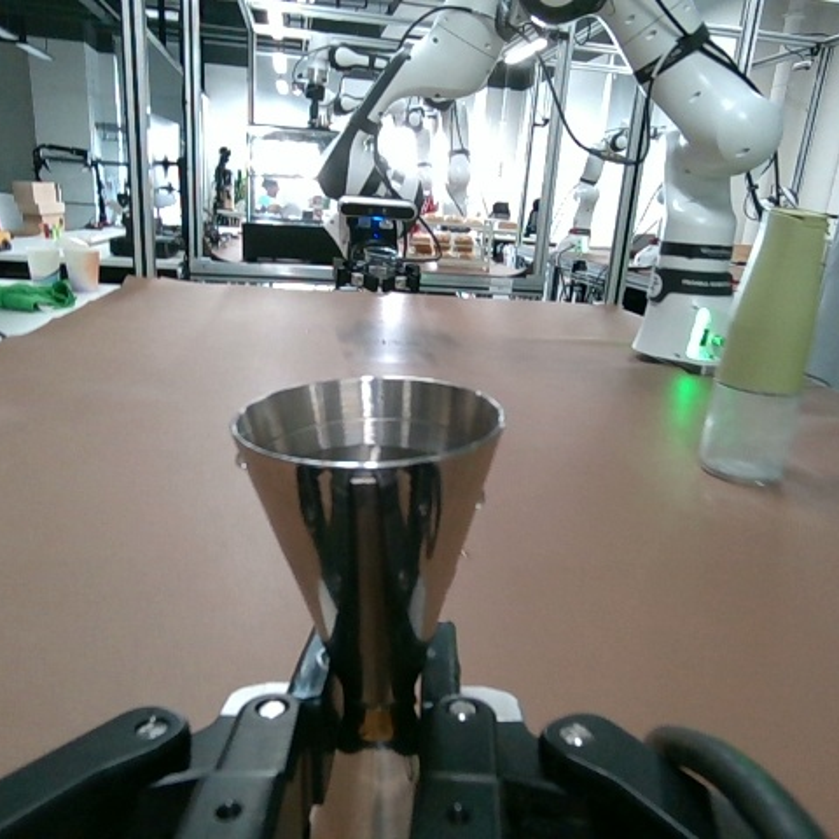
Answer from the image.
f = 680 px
Q1. Distance, the bottle located at (x=759, y=380) to the shiny steel cone-shaped cup located at (x=367, y=467) (inches)?
A1. 22.1 inches

Q2. Between the bottle located at (x=759, y=380) and the shiny steel cone-shaped cup, which is at greater depth?
A2. The bottle

Q3. I need the length of the bottle located at (x=759, y=380). Report lengths in inches.
A3. 9.2 inches

